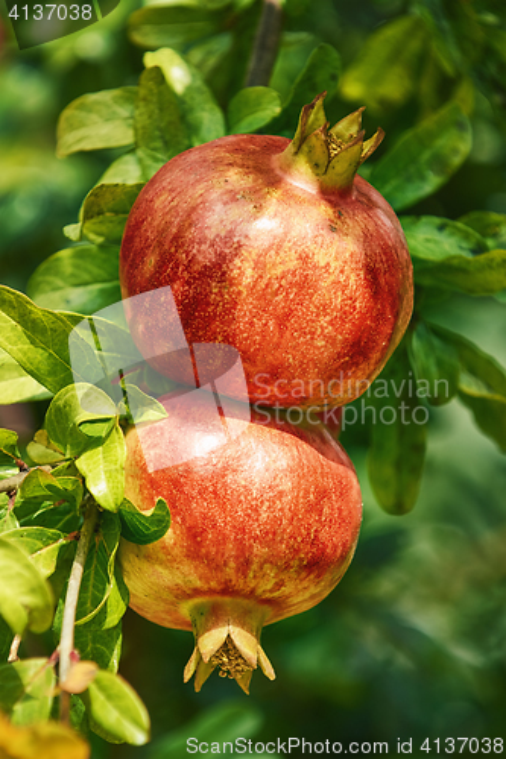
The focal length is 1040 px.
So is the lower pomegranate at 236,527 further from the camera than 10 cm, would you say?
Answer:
yep
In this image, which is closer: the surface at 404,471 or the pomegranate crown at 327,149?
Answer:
the pomegranate crown at 327,149
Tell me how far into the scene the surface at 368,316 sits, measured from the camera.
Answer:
around 30.5 cm
